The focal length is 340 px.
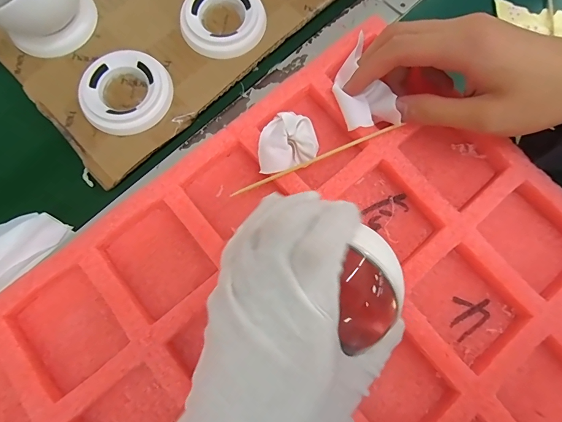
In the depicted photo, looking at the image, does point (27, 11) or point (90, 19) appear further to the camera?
point (90, 19)

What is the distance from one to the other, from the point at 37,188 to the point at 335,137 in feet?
1.675

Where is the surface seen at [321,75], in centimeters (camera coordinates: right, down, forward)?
(3.1, -10.4, 26.3)

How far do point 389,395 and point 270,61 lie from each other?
27.6 centimetres

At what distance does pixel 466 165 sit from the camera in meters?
0.265

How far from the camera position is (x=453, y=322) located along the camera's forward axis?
23.9 centimetres

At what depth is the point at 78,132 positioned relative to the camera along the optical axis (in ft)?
0.899

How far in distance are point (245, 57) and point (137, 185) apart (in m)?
0.139

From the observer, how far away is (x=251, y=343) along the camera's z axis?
15.0 centimetres

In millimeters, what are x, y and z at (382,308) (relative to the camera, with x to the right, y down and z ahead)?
(55, 53, 188)

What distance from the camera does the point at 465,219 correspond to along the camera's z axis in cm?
24.0

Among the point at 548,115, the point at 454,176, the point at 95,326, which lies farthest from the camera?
the point at 454,176

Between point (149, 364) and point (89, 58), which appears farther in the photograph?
point (89, 58)

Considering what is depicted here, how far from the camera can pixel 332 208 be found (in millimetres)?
187

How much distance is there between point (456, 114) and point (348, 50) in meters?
0.099

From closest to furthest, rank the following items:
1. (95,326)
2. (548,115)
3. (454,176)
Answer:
1. (548,115)
2. (95,326)
3. (454,176)

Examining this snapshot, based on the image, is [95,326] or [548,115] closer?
[548,115]

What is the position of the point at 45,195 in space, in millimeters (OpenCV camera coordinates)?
(-376, -24, 550)

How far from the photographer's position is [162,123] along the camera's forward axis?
10.85 inches

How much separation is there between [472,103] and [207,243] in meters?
0.194

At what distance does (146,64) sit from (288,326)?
0.241 metres

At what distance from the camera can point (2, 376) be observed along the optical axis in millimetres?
210

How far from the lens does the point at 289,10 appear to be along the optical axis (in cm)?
30.2
